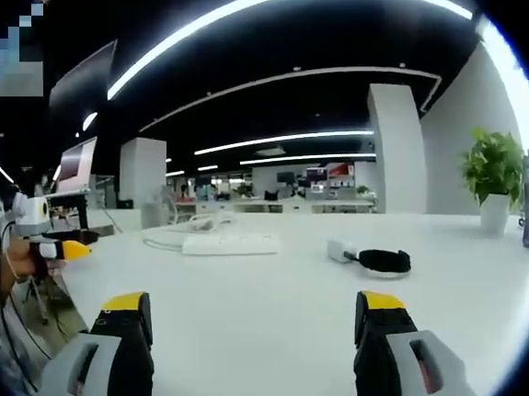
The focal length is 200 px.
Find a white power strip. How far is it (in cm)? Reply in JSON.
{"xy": [211, 243], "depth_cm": 40.5}
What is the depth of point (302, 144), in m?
4.941
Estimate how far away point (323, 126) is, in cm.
404.8
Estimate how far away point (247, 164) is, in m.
5.245
